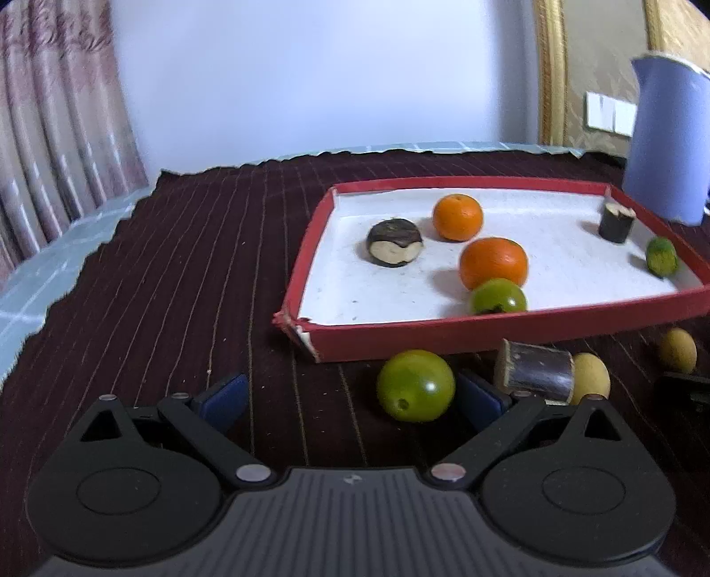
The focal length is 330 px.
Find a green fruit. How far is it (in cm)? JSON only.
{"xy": [415, 385], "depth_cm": 12.9}
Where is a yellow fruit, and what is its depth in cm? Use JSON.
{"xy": [590, 384], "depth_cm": 11.7}
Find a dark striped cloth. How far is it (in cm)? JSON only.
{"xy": [178, 275], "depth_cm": 26.8}
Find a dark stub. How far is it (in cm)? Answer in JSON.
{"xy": [616, 222], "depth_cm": 22.4}
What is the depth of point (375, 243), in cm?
23.4
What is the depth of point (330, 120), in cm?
79.4
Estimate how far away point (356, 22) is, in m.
0.619
